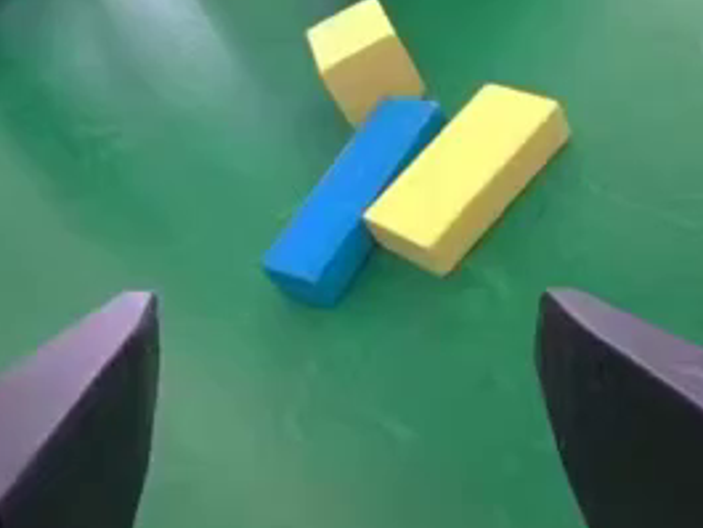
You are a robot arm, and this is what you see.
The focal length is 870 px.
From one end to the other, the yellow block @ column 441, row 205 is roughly 7.0 centimeters.
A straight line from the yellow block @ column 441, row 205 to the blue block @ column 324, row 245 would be 4.1 centimeters long.
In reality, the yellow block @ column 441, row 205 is 3.2 centimeters wide.
